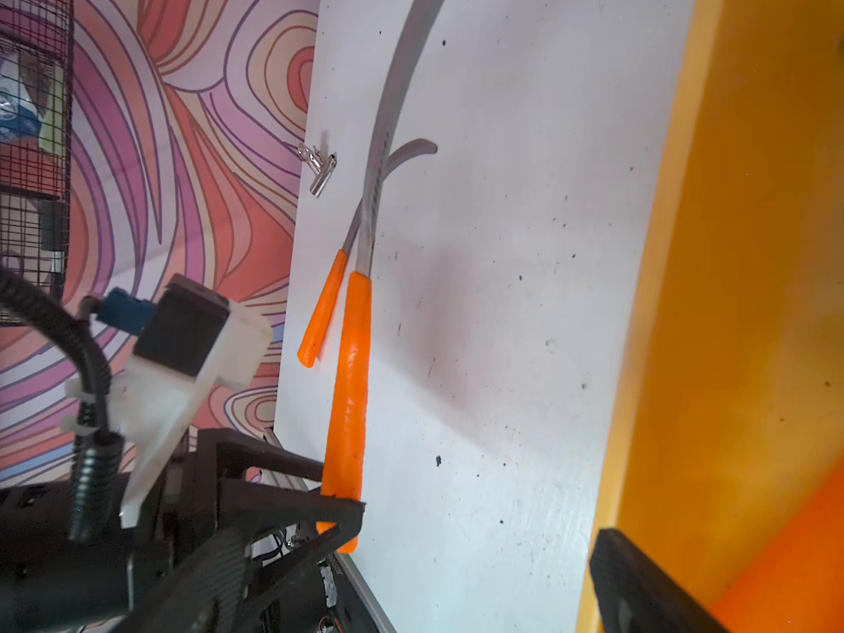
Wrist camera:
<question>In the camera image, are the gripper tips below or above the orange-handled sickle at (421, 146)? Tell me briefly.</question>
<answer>The gripper tips appear below the orange-handled sickle at (421, 146) in the camera image.</answer>
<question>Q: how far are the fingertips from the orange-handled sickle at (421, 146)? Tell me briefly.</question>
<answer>Right now, the orange-handled sickle at (421, 146) is 32 centimeters from the gripper tips.</answer>
